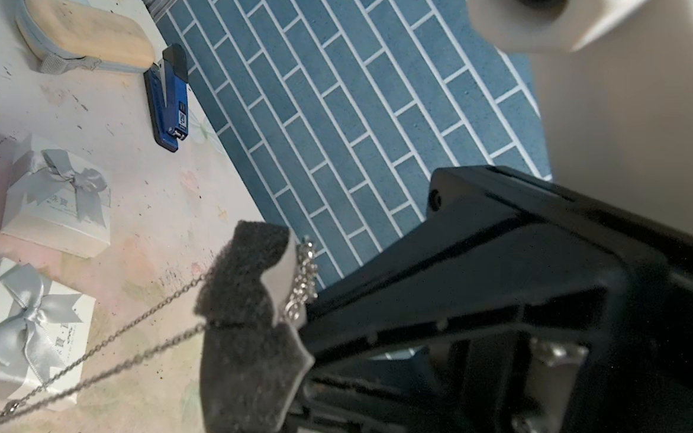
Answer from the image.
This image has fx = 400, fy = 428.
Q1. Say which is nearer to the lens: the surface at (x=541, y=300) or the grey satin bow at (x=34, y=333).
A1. the surface at (x=541, y=300)

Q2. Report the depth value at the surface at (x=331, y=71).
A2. 26.0 in

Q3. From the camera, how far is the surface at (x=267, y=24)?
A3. 26.0 in

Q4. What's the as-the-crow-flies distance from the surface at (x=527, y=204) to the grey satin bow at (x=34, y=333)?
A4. 10.6 in

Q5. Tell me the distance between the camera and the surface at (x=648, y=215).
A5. 4.4 in

